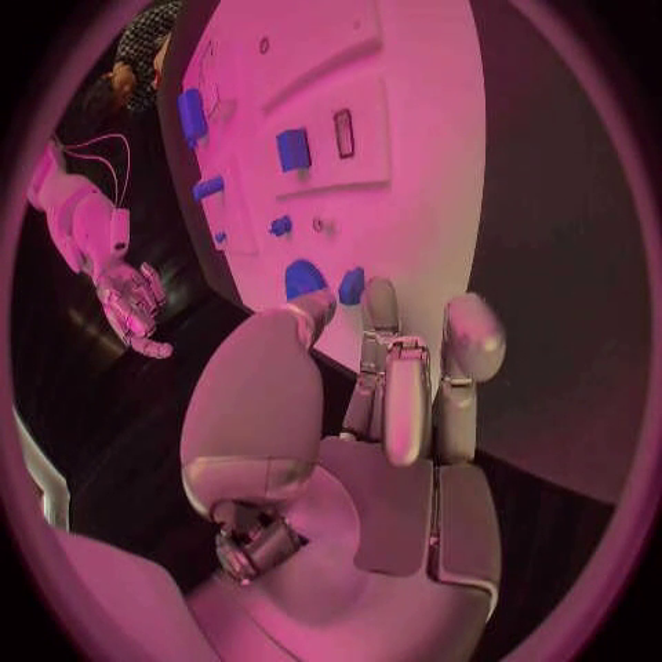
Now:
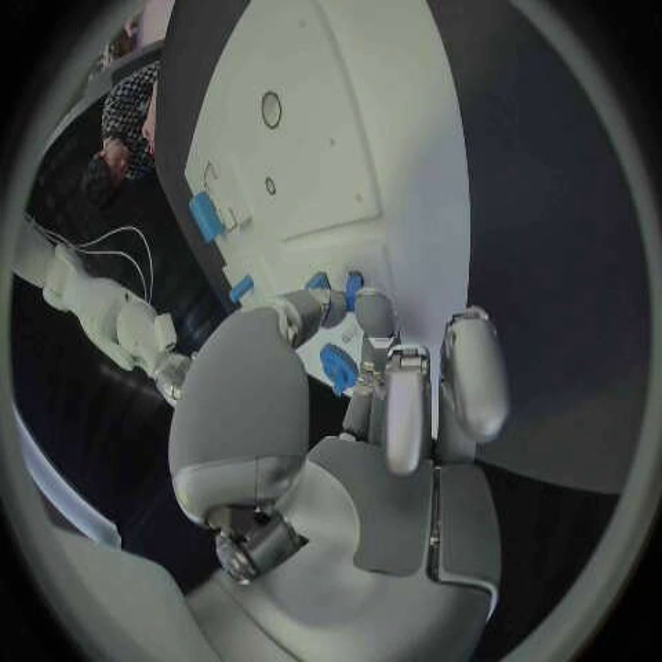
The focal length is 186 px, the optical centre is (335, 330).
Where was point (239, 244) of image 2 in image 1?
[219, 145]
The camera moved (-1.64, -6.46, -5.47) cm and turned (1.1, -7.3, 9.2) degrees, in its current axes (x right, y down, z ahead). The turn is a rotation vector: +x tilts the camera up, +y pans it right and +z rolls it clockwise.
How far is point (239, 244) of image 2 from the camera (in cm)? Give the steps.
Same point in image 1: (219, 145)
Lens distortion: too large to triangulate
Depth ≈ 24.6 cm
